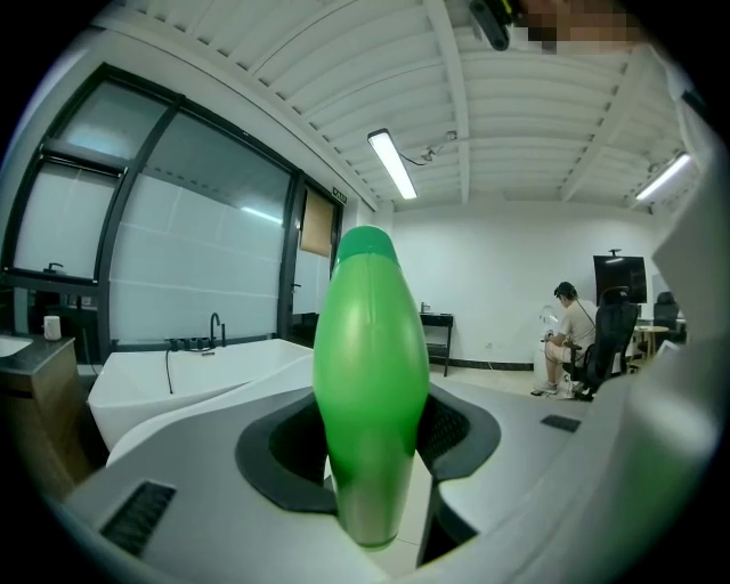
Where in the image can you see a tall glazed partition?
(172, 241)

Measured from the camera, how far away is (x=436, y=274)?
258.4 centimetres

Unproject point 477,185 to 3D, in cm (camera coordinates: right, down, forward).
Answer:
(173.9, -163.3, 217.1)

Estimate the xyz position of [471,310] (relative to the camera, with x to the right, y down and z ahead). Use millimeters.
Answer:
(1566, 317, 2311)

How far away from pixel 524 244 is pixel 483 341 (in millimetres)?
1581

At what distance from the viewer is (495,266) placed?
217.9cm

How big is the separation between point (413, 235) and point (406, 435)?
2998 mm

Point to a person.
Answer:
(566, 335)

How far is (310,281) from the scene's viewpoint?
6.982 feet

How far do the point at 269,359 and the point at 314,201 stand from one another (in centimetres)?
196.4

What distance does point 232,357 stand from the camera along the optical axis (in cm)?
100.4

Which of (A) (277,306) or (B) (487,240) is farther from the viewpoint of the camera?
(B) (487,240)

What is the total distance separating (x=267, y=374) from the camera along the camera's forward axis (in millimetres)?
789

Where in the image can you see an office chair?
(613, 332)

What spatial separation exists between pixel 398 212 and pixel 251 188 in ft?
7.724

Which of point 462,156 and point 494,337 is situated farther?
point 494,337

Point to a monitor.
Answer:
(618,277)

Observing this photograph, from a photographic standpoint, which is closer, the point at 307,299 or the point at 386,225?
the point at 307,299

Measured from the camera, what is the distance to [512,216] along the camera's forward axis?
2.056 meters

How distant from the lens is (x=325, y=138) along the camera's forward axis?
1606mm

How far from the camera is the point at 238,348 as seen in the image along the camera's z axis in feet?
3.860
